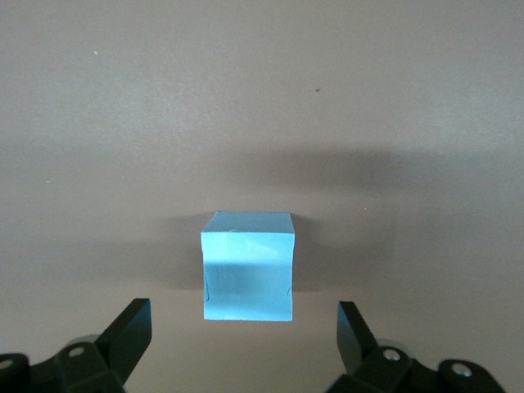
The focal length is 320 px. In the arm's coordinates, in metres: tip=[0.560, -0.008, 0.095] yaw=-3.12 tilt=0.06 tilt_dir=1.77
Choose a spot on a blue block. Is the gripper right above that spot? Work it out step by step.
Blue block: at (246, 246)
Where the gripper would land: (248, 286)
Offset right in the image ≈ 0.001 m
Offset up in the image ≈ 0.028 m
Image right, in the arm's axes = (cos(yaw), sin(yaw)) = (cos(-3.12), sin(-3.12)) = (-1.000, -0.022)
Image up, in the arm's axes = (-sin(yaw), cos(yaw)) = (0.022, -1.000)
Move = offset right × image right + offset up × image up = 0.001 × (-1.000, -0.022) + 0.028 × (0.022, -1.000) = (0.000, -0.028) m
New position = tip + move = (0.560, -0.008) + (0.000, -0.028) = (0.560, -0.036) m
Length of the move = √(0.000² + (-0.028)²) = 0.028 m
Lined up (within 0.02 m)? 0.028 ≥ 0.02, so no
